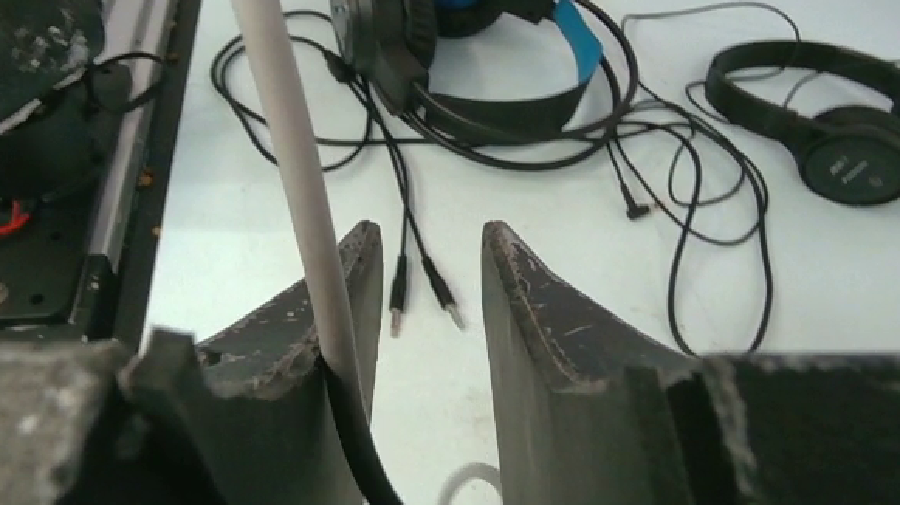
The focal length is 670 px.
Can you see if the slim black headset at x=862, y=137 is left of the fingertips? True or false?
false

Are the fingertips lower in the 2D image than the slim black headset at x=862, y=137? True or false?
true

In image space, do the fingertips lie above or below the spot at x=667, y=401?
above

